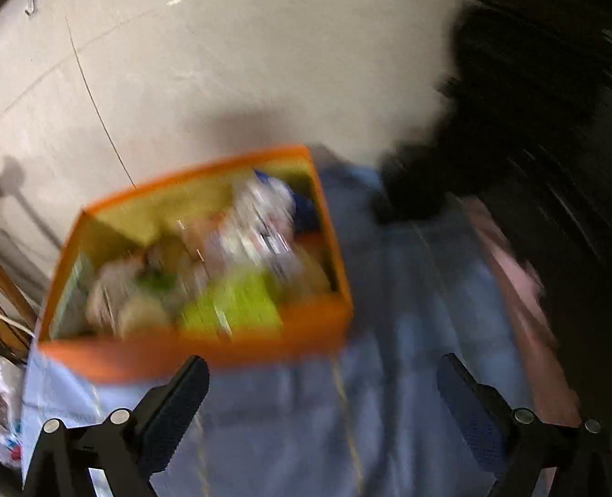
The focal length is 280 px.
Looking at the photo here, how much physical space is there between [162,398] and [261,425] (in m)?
0.223

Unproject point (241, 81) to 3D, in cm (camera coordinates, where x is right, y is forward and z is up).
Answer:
(-8.4, 31.4, 21.5)

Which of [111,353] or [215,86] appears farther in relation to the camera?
[215,86]

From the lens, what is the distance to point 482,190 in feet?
1.156

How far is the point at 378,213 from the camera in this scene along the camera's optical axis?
1.295 ft

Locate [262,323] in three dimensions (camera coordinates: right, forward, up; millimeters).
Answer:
(-31, 194, -52)

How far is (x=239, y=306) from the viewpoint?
203 millimetres

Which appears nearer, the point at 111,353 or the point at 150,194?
the point at 111,353

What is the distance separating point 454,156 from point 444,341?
0.757 ft

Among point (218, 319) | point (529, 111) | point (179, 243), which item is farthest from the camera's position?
point (179, 243)

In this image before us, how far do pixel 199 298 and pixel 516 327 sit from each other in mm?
368

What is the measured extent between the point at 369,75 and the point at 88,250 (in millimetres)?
451

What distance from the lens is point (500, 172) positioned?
33.0 cm

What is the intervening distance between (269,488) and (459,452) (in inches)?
7.90

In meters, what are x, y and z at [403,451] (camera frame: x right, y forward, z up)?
(0.095, 0.220, -0.200)

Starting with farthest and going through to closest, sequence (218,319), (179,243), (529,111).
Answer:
1. (179,243)
2. (529,111)
3. (218,319)

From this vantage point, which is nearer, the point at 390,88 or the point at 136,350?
the point at 136,350

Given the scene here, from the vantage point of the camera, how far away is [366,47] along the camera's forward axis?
286 mm

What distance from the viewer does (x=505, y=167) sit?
32.3cm

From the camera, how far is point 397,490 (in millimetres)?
193

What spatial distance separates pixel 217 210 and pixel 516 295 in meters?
0.430

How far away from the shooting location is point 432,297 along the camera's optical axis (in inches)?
12.97

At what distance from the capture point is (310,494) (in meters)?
0.200
